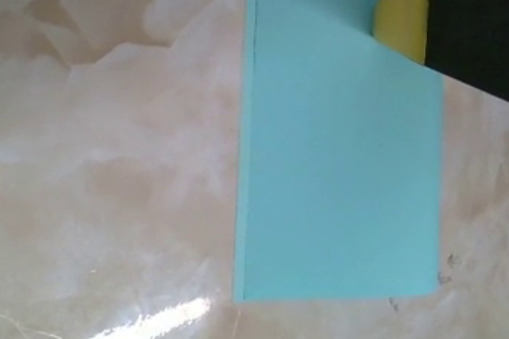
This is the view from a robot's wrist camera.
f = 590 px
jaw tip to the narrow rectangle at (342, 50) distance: 15.8 cm.
